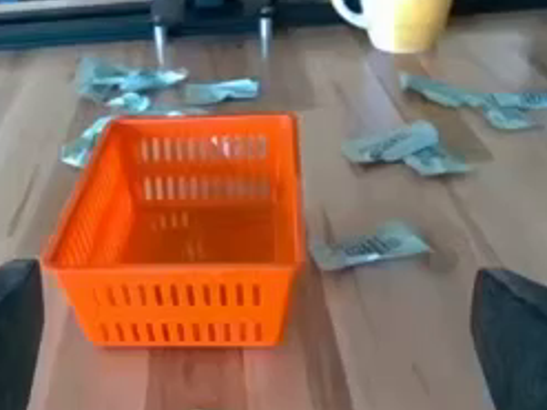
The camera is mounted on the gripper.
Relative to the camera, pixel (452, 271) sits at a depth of 388 mm.
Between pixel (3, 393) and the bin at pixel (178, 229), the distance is 337 mm.
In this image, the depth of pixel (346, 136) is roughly 521 mm.
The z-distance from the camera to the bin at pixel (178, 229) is 429 mm.
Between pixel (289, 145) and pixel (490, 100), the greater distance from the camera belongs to pixel (490, 100).
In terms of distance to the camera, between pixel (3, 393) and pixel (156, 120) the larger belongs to pixel (156, 120).
